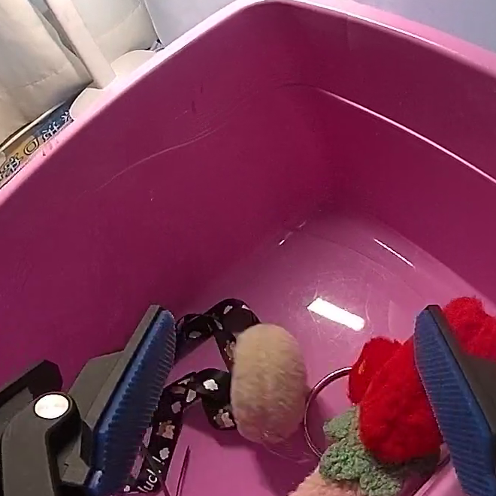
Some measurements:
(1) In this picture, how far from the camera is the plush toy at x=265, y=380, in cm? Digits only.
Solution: 25.2
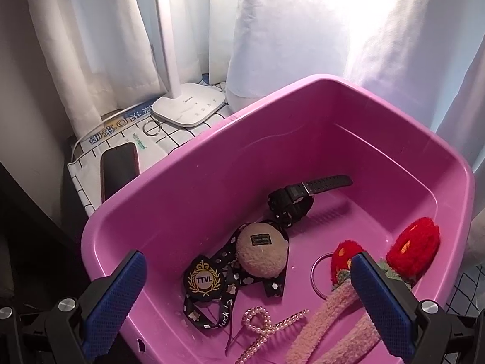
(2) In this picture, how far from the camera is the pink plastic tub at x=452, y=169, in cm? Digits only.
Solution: 23.7
